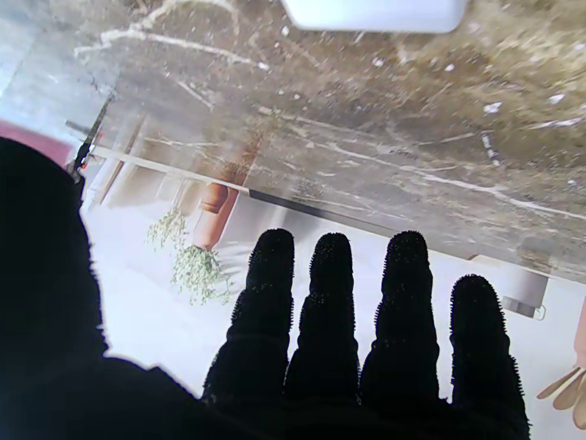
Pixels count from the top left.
Tell me the distance from the viewpoint to the spot at (69, 36). About 11.2 inches.
So how far away from us is the spot at (452, 238) in this picture? About 16.9 inches.
What distance separates the spot at (535, 329) from the spot at (296, 181)? About 16.4 inches.
distance from camera to the spot at (535, 329)? About 19.0 inches.
